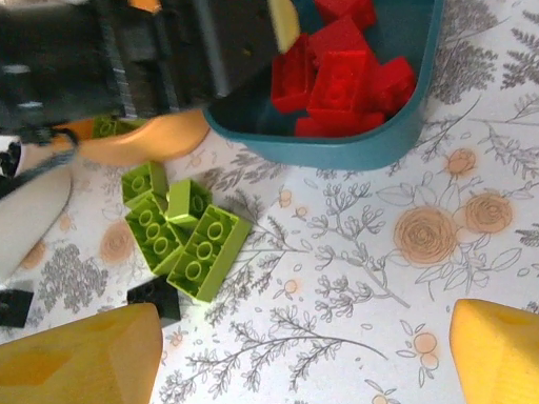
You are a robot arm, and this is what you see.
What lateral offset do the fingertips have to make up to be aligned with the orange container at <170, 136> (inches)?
left 4.2
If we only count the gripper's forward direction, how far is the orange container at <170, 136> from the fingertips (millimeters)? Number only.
246
